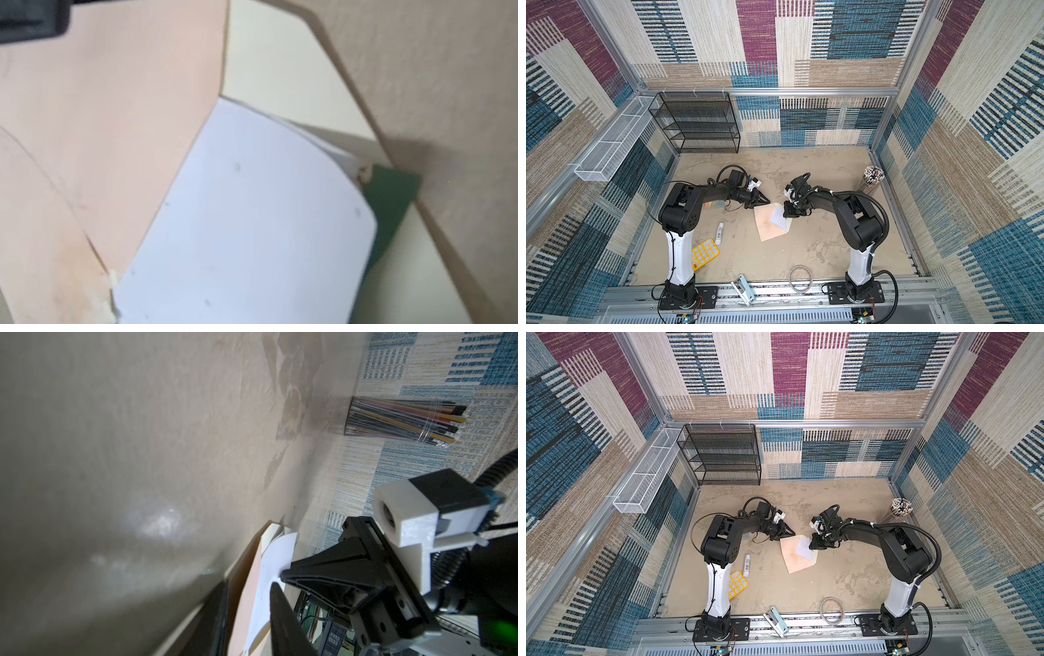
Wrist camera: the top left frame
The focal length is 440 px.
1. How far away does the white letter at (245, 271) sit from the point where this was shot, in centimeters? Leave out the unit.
10.0
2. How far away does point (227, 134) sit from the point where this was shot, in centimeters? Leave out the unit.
9.6
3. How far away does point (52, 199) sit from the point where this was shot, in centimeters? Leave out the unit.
14.4
